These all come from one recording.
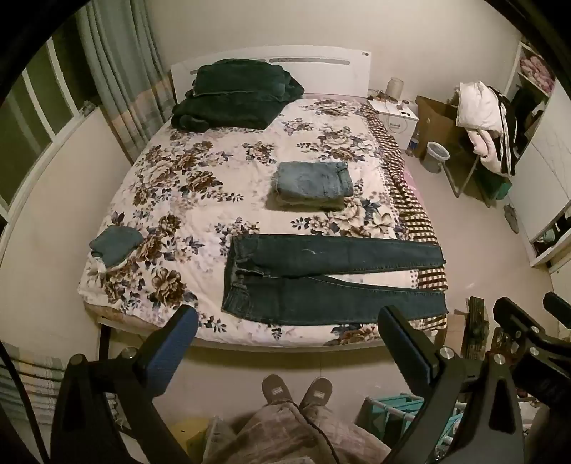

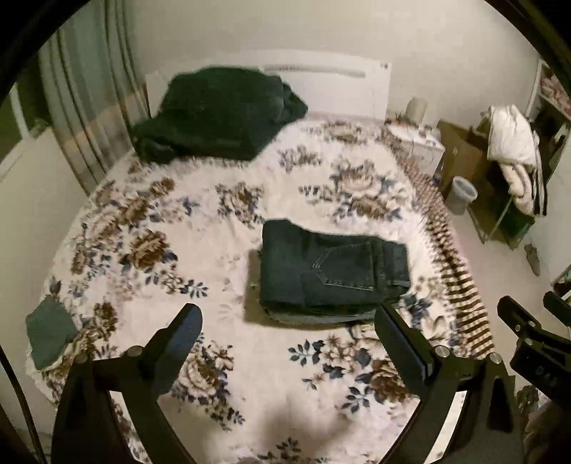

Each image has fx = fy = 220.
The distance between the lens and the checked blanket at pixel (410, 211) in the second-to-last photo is 1.07 metres.
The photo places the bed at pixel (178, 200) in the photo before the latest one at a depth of 1.15 metres.
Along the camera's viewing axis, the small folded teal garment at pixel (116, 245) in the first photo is 0.92 metres out.
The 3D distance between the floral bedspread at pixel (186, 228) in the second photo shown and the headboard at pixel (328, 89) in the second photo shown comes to 1.57 metres.
